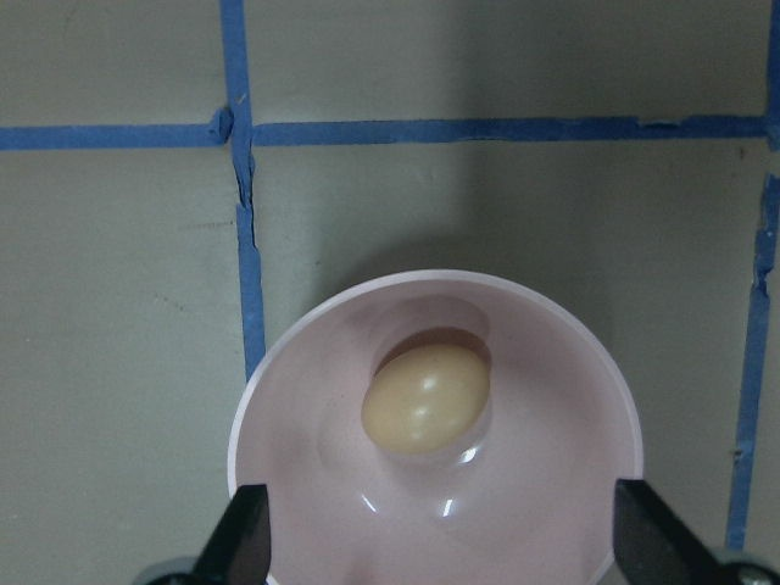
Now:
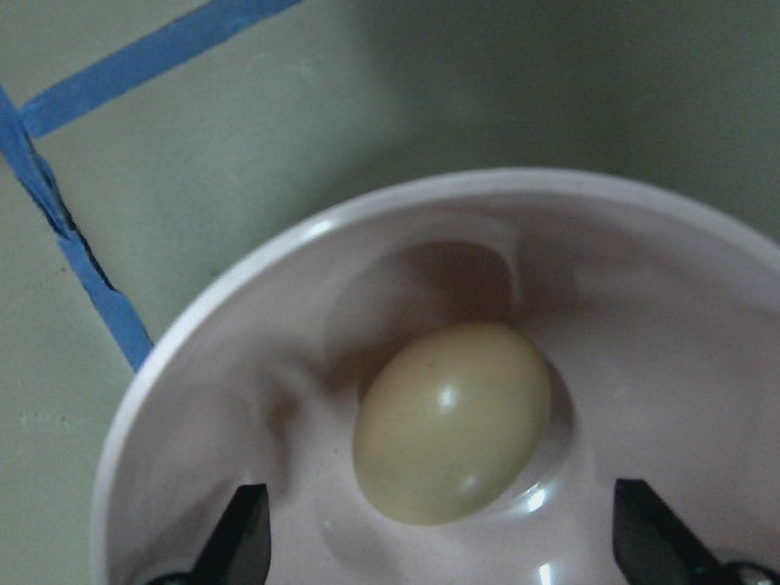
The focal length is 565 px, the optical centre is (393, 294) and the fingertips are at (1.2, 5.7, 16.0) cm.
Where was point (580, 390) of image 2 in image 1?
[503, 409]
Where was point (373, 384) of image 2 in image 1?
[394, 359]
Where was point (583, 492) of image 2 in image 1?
[485, 464]
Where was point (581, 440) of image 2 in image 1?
[492, 435]
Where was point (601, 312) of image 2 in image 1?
[526, 369]
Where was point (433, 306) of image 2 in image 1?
[443, 330]
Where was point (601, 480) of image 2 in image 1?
[499, 461]
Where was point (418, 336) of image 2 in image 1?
[430, 343]
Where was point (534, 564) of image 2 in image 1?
[440, 497]
